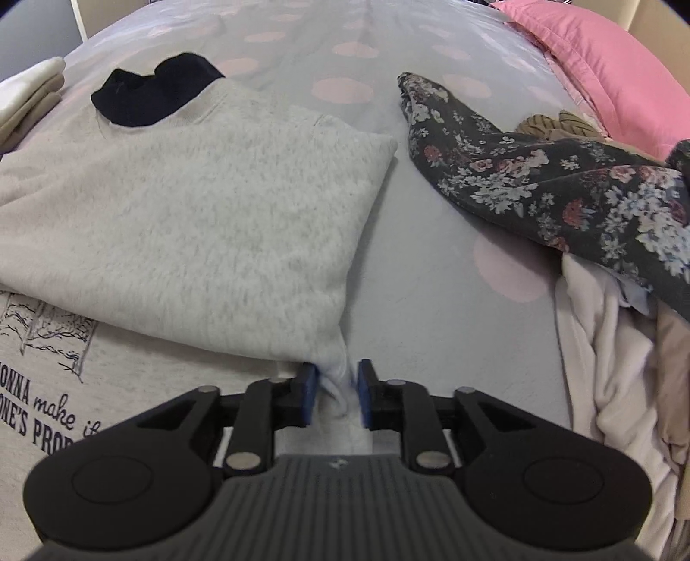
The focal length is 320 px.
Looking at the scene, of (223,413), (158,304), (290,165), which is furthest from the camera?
(290,165)

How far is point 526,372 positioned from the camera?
0.614 ft

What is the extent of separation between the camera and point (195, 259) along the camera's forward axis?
0.16 metres

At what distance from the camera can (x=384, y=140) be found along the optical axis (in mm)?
241

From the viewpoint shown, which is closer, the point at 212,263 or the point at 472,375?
the point at 212,263

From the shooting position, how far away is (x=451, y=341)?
196 millimetres

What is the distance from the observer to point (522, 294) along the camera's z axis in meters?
0.21

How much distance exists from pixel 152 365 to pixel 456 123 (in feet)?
1.15

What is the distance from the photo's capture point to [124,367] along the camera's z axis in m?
0.17

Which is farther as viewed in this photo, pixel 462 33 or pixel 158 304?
pixel 462 33

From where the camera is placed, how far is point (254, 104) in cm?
26.5

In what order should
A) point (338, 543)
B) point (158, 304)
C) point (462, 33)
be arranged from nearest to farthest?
point (338, 543) < point (158, 304) < point (462, 33)

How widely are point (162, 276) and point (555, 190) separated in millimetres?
261

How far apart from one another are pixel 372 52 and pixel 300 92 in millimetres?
185

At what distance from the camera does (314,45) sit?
40.4 centimetres

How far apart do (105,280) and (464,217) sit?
0.844 ft

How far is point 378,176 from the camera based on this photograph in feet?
0.74

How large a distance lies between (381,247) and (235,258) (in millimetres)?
104

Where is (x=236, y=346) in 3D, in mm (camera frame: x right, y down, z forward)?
(-50, 26, 149)

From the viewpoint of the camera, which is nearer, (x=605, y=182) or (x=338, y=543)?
(x=338, y=543)

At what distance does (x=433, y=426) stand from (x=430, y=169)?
23.6cm

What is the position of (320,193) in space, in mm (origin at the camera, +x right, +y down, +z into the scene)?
(-12, -61, 196)

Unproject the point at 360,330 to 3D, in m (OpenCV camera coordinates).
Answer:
(0.012, 0.023, 0.195)
